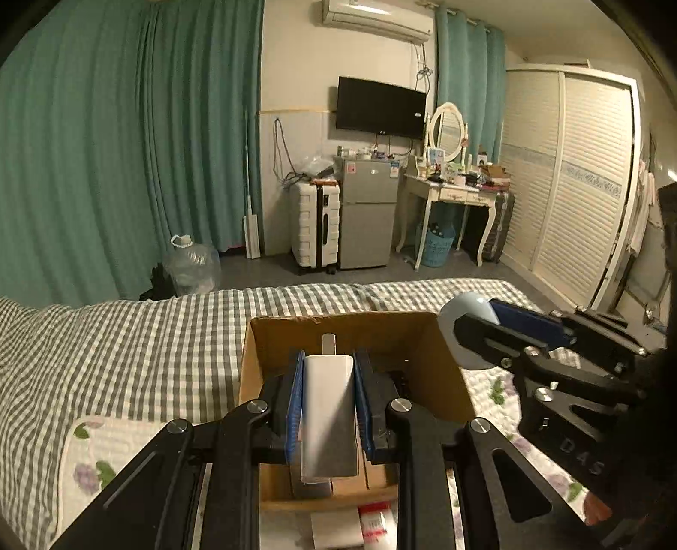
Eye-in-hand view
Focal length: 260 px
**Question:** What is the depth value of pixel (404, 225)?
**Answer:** 2.191 meters

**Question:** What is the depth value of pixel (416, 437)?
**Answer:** 0.062 meters

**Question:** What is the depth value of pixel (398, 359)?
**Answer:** 0.357 meters

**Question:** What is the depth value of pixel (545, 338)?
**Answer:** 0.108 meters

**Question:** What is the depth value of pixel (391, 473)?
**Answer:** 0.240 meters

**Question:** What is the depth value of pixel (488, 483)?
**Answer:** 0.041 meters

